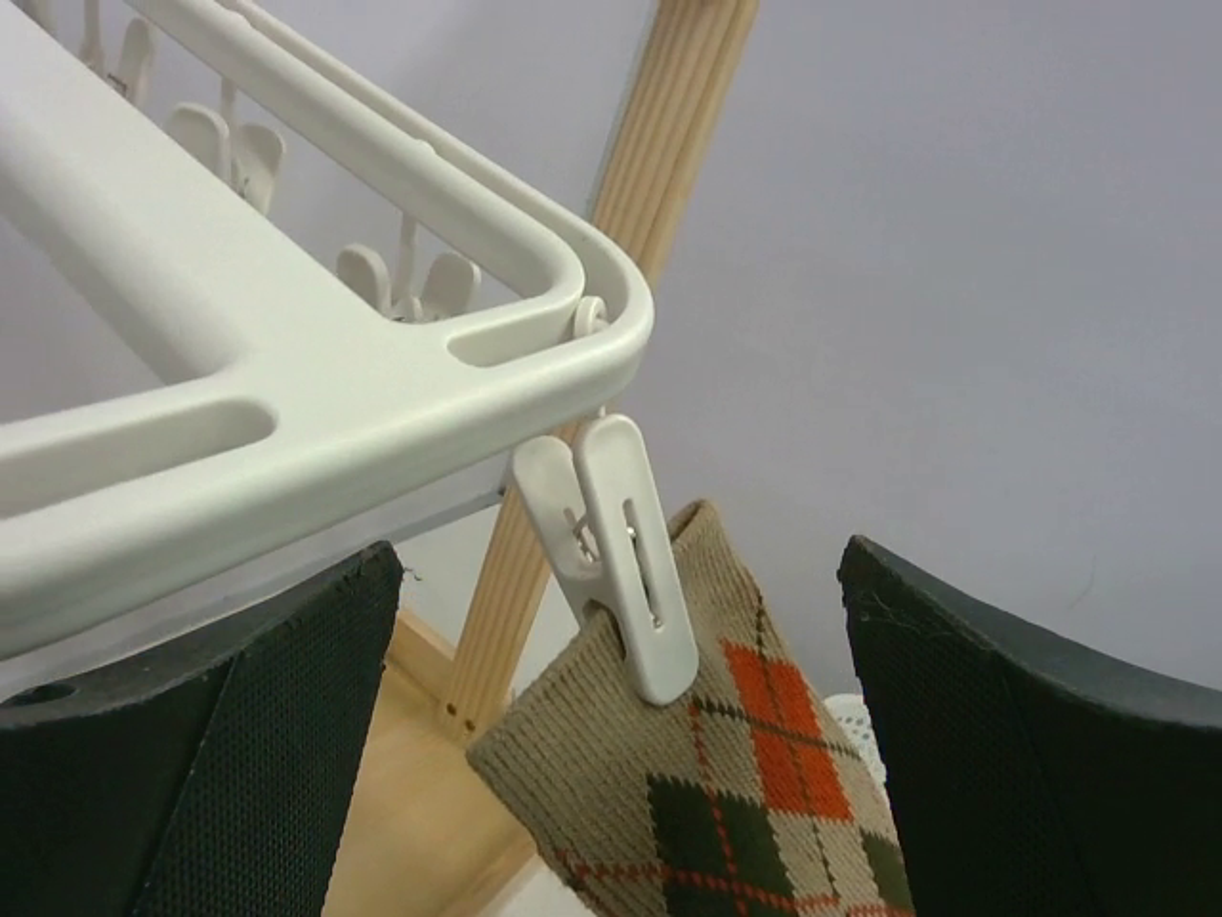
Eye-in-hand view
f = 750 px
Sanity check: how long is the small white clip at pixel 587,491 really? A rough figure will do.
0.05 meters
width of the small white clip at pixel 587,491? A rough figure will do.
0.02 meters
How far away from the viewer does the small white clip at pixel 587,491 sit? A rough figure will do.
0.14 meters
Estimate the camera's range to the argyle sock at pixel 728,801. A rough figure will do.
0.15 meters
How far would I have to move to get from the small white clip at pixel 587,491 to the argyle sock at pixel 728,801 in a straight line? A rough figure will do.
0.07 meters
